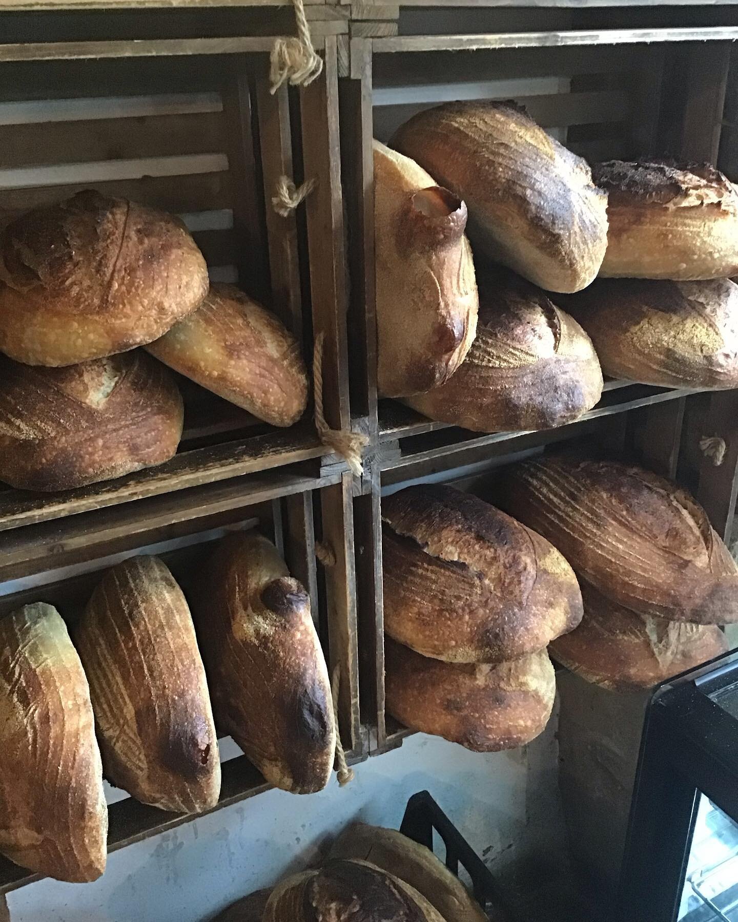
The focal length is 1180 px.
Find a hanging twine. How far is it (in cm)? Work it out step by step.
Pixel: (322, 426)
Endpoints: (316, 336), (355, 476)
Apparent size = √((355 - 316)² + (476 - 336)²) = 145 px
Physical size ≈ 15.1 cm
Depth = focal length · physical size / apparent size = 1180 · 15.1 / 145 = 122.9 cm
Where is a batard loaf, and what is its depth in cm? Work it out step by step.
Pixel: (267, 664)
Endpoints: (231, 535), (302, 793)
Apparent size = √((302 - 231)² + (793 - 535)²) = 268 px
Physical size ≈ 29.1 cm
Depth = focal length · physical size / apparent size = 1180 · 29.1 / 268 = 128.1 cm
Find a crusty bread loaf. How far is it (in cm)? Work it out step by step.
Pixel: (149, 689)
Endpoints: (122, 563), (177, 812)
Apparent size = √((177 - 122)² + (812 - 563)²) = 255 px
Physical size ≈ 26.7 cm
Depth = focal length · physical size / apparent size = 1180 · 26.7 / 255 = 123.6 cm
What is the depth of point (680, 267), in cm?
131.4
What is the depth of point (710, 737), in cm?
129.2
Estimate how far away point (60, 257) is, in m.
1.102
